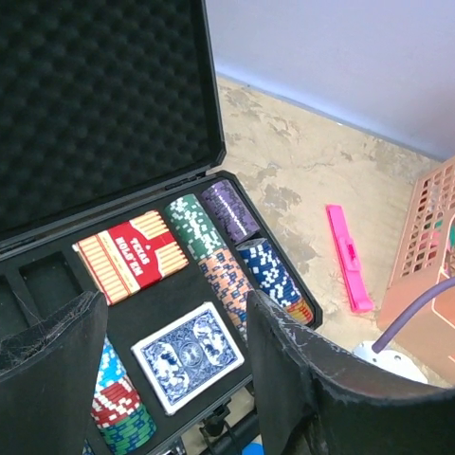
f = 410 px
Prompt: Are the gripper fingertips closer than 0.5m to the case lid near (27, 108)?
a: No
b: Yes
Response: b

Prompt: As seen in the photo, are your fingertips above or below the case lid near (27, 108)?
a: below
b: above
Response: a

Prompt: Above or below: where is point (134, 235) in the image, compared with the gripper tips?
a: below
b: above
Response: b

